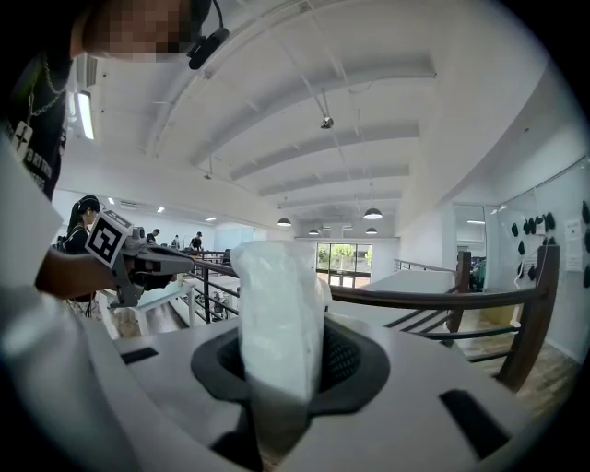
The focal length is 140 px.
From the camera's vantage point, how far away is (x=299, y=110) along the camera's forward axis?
2045 millimetres

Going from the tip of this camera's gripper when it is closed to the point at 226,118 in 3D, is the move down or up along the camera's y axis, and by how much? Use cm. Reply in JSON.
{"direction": "up", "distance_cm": 244.4}

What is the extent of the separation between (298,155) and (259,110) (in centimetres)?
149.3

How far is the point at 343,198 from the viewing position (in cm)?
539.7

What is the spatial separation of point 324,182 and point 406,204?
2934 mm

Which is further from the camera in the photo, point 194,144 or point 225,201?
point 225,201

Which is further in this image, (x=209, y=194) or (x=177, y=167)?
(x=209, y=194)

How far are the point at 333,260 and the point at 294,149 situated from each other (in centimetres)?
556.4

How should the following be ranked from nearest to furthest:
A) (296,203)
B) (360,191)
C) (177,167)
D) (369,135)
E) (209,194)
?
(369,135) → (177,167) → (209,194) → (360,191) → (296,203)

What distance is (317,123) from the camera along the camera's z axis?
2.357 metres

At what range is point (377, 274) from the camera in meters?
6.022

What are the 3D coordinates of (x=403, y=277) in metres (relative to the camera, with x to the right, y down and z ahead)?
(1.476, 0.521, 1.587)

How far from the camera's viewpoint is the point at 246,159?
3.611 m

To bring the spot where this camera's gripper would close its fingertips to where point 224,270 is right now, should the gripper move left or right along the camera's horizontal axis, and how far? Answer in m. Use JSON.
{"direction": "left", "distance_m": 0.695}

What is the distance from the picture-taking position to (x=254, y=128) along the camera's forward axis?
247.7 cm

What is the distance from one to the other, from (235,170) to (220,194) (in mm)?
986

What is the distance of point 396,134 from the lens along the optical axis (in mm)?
2145

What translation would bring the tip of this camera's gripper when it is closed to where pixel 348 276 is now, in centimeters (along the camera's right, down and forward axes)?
(278.6, 186.8, 667.6)

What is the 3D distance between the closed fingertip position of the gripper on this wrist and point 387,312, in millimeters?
2120

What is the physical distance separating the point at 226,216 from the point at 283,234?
2.742m

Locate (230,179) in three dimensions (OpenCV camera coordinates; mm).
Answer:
(-2295, -2109, 4474)

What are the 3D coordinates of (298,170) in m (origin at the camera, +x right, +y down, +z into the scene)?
(0.108, -2.169, 4.142)

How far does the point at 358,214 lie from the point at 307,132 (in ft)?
15.507

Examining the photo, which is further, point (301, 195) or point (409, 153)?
point (301, 195)

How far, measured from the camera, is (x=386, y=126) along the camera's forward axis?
212.5cm

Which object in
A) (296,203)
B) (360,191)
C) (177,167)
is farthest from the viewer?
(296,203)

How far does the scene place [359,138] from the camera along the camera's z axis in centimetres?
255.0
